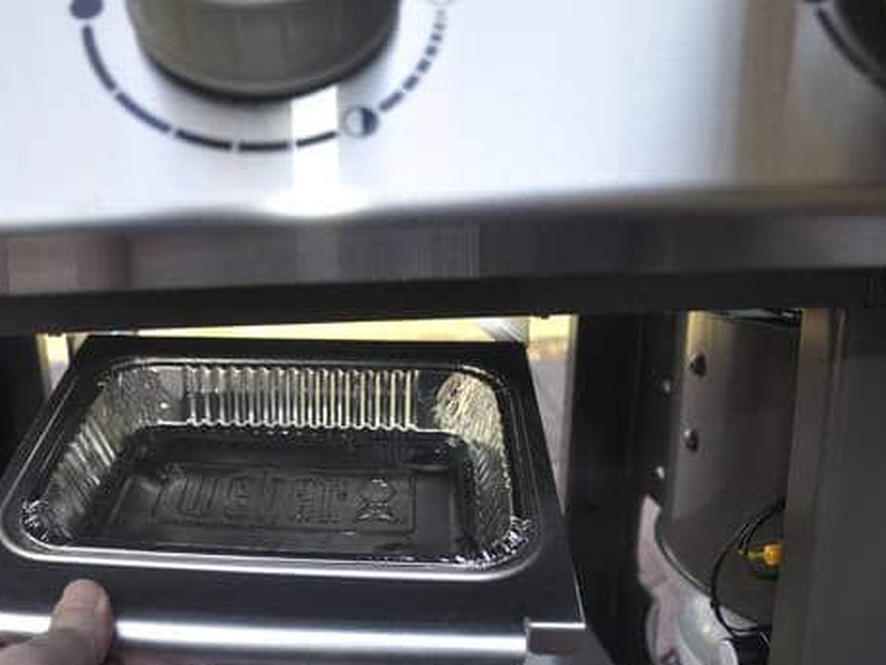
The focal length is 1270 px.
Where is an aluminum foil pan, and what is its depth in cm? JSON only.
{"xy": [286, 465], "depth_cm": 57.4}
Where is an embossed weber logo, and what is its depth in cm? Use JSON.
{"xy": [287, 498], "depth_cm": 55.1}
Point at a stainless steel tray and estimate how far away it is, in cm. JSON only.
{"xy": [284, 511], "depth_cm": 54.1}
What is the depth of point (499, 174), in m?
0.341
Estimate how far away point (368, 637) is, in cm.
41.8
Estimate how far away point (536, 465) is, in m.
0.493
